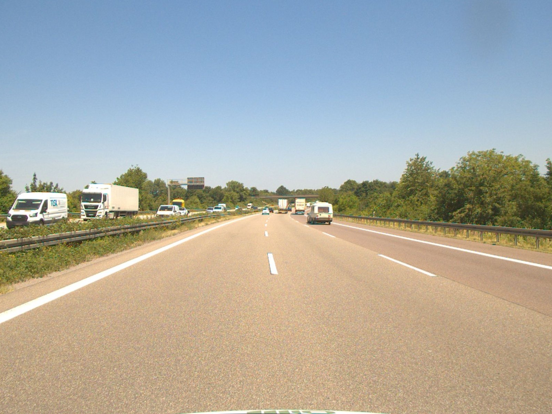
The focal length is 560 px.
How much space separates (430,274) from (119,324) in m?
8.41

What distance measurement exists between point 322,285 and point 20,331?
6.05 m

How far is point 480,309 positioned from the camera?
28.8 feet

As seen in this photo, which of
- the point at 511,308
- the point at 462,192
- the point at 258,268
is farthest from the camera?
the point at 462,192

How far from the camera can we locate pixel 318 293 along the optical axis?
10095 mm

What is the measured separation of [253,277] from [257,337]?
5588 mm

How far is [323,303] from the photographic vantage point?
29.9 feet

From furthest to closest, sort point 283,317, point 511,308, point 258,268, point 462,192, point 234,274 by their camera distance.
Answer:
1. point 462,192
2. point 258,268
3. point 234,274
4. point 511,308
5. point 283,317

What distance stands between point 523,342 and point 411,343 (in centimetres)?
132

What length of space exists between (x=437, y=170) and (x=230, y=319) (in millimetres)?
59999

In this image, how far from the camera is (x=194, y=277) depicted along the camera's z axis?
40.3 ft

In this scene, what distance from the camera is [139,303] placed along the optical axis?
8.83 meters

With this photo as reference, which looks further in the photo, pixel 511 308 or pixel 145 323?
pixel 511 308

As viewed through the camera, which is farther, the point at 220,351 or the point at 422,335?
the point at 422,335

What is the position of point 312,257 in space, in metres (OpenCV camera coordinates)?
(1.15, 1.52, 17.81)

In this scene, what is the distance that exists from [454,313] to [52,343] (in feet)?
18.3

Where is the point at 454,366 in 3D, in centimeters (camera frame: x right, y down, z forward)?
(174, 148, 549)

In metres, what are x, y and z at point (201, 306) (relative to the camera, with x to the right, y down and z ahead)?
(-1.17, 1.48, 8.71)

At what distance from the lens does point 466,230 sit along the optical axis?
37.6 meters

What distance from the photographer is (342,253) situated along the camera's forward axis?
19459 mm

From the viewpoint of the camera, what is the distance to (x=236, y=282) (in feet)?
37.4

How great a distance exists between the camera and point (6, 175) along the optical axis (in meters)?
59.2
